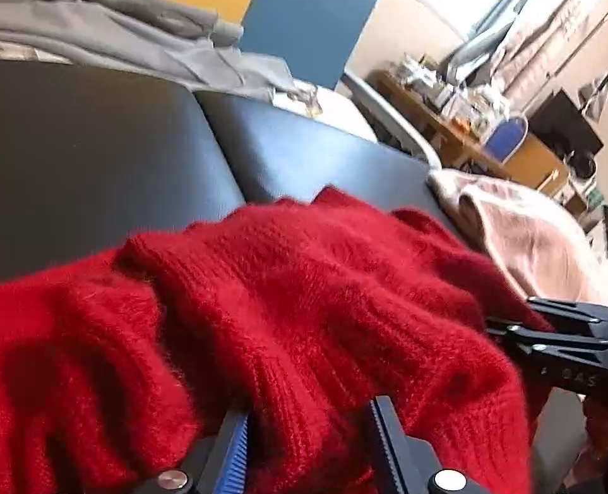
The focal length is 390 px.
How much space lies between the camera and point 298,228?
0.18 m

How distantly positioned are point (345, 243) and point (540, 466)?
29.9cm

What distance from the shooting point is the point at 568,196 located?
2217mm

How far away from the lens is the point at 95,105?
31.2 cm

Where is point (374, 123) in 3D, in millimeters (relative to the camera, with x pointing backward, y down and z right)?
(-1082, -364, 200)

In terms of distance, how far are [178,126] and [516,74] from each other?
1852mm

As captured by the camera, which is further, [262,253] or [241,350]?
[262,253]

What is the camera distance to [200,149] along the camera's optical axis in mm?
343

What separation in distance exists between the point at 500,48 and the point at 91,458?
6.581 ft

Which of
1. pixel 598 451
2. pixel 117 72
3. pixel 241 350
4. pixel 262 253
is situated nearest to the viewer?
pixel 241 350

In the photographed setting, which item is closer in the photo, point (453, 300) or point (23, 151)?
point (453, 300)

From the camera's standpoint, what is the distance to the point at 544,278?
53.2 centimetres

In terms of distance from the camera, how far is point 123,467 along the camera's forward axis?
0.09 meters

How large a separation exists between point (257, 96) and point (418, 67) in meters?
1.03

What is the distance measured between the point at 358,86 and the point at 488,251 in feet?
2.54

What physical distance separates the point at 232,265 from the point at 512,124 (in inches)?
89.05

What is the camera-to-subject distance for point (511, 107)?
1.69 metres

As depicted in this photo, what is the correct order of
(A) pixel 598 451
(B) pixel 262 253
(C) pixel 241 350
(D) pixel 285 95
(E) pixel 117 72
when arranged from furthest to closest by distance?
(D) pixel 285 95 → (E) pixel 117 72 → (A) pixel 598 451 → (B) pixel 262 253 → (C) pixel 241 350

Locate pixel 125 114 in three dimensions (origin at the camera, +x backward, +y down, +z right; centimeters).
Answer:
(-32.4, -12.9, -16.6)

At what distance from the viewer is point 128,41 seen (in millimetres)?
604

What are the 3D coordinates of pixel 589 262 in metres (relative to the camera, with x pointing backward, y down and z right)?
(-0.582, 0.009, 0.530)

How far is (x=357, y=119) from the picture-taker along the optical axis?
1006 mm

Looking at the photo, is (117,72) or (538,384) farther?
(117,72)
